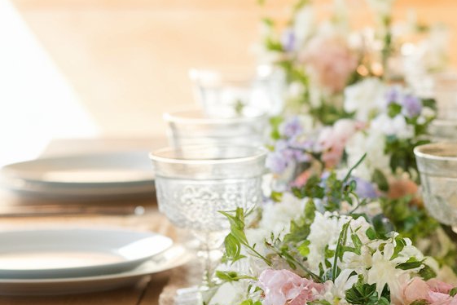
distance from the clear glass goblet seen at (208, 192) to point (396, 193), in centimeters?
approx 22.3 cm
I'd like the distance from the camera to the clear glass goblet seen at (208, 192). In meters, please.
Roughly 1.531 m.
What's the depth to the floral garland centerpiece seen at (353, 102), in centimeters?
Roughly 186.9 cm from the viewpoint.
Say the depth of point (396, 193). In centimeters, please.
About 169.1 cm from the camera.
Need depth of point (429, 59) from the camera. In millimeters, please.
2324 mm or so.
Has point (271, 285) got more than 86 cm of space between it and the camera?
yes
